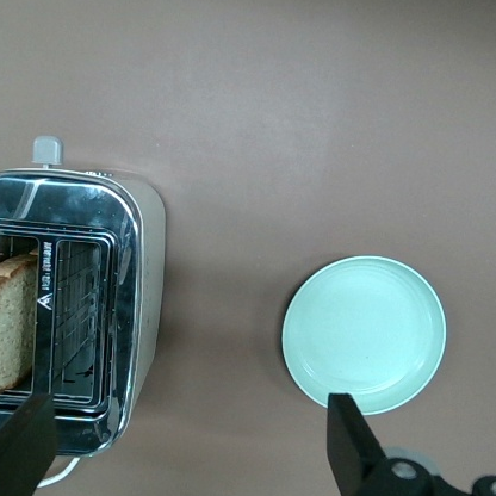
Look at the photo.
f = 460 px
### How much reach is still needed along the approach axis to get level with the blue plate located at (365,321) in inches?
15.7 in

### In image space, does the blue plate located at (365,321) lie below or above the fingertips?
above

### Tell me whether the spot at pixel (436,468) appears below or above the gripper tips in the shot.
below

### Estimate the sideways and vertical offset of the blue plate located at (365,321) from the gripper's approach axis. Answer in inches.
right by 7.3 in and down by 3.5 in

